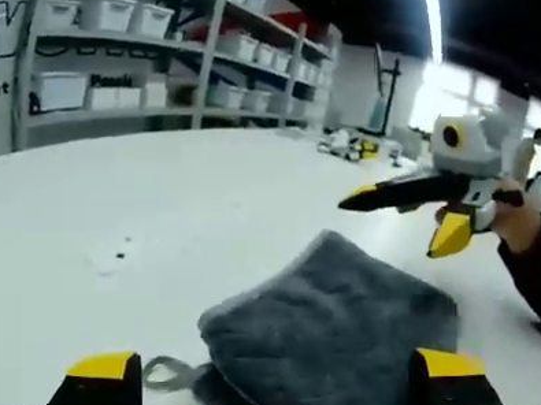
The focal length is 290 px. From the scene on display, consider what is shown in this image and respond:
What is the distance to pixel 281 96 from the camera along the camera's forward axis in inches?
146.89

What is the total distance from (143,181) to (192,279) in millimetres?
291

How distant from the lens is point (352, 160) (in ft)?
3.604

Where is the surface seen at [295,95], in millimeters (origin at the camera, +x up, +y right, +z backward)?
(1735, 391, -4467)

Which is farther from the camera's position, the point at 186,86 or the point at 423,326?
the point at 186,86

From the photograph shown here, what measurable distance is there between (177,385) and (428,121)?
20.203ft

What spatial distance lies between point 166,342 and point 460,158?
32.3cm

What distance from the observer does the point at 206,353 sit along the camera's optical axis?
0.192 meters

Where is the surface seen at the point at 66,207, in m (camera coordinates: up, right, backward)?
(0.000, -0.292, -0.344)

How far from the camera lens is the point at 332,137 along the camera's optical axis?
3.940 ft

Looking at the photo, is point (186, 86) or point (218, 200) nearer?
point (218, 200)

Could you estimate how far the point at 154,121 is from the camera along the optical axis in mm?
2738

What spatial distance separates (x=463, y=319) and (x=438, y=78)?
6.109 metres

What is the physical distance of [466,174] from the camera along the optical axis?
25.9cm

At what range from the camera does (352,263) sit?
0.771ft

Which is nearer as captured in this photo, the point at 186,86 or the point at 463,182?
the point at 463,182

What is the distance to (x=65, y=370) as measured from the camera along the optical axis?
0.454ft

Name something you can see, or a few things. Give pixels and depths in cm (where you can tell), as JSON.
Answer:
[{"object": "folded towel", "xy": [337, 350], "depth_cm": 15.7}, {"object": "counter", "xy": [7, 298]}]
